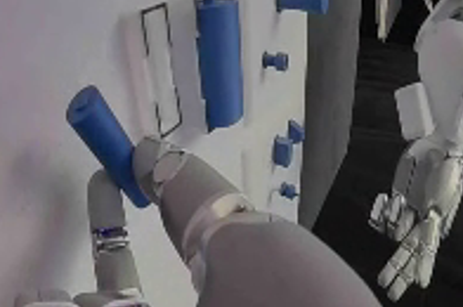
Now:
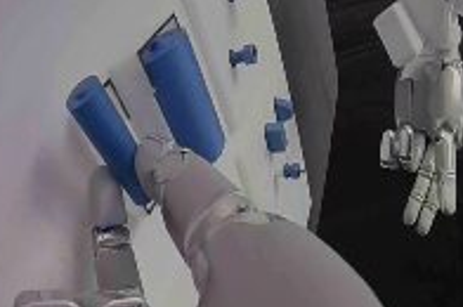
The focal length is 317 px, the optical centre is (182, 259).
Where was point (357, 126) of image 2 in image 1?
[353, 194]
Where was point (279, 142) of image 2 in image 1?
[285, 157]
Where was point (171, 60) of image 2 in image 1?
[220, 15]
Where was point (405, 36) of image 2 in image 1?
[419, 115]
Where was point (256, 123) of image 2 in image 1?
[269, 129]
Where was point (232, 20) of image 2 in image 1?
[274, 28]
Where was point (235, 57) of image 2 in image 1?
[267, 60]
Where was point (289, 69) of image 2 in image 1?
[308, 106]
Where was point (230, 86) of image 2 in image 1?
[256, 83]
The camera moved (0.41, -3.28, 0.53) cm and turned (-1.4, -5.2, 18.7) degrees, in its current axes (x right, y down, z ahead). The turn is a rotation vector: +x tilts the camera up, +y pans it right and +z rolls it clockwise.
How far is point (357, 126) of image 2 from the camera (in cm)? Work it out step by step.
In image 1: (353, 194)
Lens distortion: too large to triangulate
Depth ≈ 102.9 cm
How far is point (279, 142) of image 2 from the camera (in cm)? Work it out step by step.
In image 1: (285, 157)
Lens distortion: too large to triangulate
Depth ≈ 28.3 cm
